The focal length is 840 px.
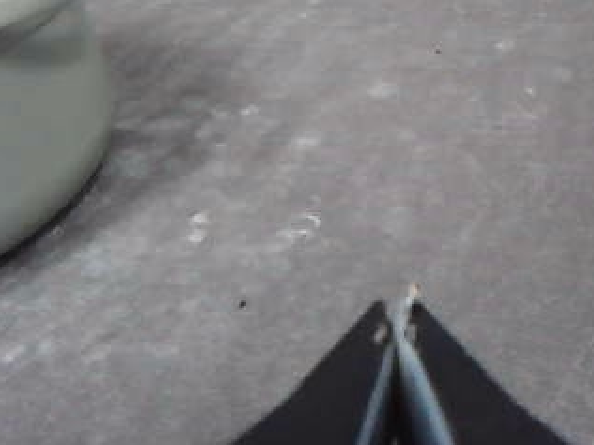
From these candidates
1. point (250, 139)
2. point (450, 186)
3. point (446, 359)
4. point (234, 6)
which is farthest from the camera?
point (234, 6)

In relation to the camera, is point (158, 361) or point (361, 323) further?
point (158, 361)

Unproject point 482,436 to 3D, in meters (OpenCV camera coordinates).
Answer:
(0.019, 0.022, 0.088)

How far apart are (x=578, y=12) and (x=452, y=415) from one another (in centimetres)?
48.6

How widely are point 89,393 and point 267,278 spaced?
80 millimetres

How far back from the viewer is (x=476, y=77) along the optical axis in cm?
47.0

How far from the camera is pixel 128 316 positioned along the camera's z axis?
0.349m

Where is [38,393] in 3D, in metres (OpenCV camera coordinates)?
(-0.091, 0.060, 0.322)

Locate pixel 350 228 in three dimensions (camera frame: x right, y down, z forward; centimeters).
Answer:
(2.3, 0.3, 37.2)

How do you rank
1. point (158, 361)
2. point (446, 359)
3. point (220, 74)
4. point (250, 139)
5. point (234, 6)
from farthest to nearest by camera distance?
point (234, 6), point (220, 74), point (250, 139), point (158, 361), point (446, 359)

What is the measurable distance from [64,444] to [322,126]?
21.5 centimetres

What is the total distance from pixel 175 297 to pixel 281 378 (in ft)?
0.226

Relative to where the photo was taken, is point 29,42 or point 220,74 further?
point 220,74

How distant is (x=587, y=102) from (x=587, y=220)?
105mm

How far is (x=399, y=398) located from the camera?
115 mm

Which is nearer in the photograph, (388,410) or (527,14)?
(388,410)

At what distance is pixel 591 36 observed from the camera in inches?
19.23

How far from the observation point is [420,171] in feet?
1.312

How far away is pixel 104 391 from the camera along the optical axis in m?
0.317

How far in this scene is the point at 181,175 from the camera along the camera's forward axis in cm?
43.3

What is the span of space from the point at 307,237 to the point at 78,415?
116 millimetres

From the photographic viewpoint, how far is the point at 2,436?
307 mm

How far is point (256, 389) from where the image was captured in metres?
0.303
